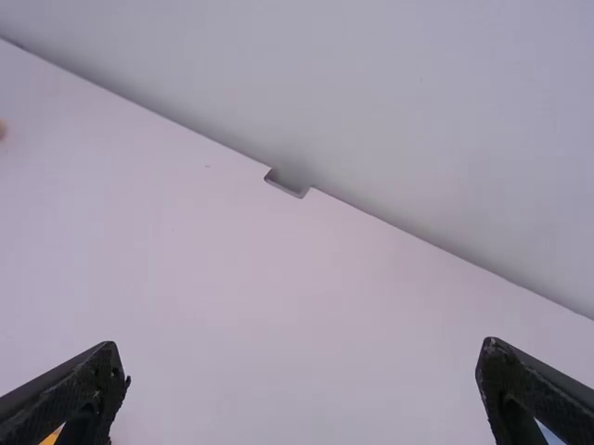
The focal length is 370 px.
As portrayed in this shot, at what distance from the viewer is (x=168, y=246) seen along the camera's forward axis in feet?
1.423

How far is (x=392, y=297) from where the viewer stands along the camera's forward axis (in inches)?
17.38

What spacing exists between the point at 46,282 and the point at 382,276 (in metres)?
0.380

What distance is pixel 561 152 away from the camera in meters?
0.384

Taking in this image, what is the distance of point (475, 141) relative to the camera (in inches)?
16.36

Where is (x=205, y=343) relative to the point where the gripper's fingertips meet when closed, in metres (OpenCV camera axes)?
(-0.095, 0.084, 0.276)

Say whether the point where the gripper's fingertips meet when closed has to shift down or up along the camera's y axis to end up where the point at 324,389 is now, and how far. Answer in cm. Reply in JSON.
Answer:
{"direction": "down", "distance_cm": 12.8}

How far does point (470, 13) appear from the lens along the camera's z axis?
34.3 centimetres

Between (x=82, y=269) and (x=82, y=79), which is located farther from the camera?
(x=82, y=79)

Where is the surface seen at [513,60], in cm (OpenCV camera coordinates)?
(21.0, -16.2, 35.1)

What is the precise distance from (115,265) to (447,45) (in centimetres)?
42.6

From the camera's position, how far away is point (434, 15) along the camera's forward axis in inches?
13.99

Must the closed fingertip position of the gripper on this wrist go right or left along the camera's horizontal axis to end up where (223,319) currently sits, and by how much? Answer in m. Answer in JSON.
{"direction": "left", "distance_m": 0.081}

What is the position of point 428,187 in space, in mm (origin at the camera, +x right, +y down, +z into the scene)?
(172, -52, 481)

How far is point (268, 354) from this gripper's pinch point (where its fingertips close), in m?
0.297

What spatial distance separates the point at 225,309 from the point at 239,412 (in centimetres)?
10.6

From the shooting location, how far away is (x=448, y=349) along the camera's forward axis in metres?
0.410

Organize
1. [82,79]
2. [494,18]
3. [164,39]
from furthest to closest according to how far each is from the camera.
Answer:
[82,79]
[164,39]
[494,18]

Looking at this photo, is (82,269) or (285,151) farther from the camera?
(285,151)

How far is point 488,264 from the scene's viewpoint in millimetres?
515

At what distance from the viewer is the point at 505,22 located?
33.6 cm

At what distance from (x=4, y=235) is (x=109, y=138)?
19.3cm

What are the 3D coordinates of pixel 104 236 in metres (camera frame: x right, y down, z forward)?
(-0.229, 0.012, 0.427)

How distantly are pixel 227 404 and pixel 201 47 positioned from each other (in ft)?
1.470

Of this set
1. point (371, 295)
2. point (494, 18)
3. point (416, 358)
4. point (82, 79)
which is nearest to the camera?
point (494, 18)

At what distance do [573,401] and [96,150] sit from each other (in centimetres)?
57.5

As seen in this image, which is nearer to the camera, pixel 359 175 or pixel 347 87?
pixel 347 87
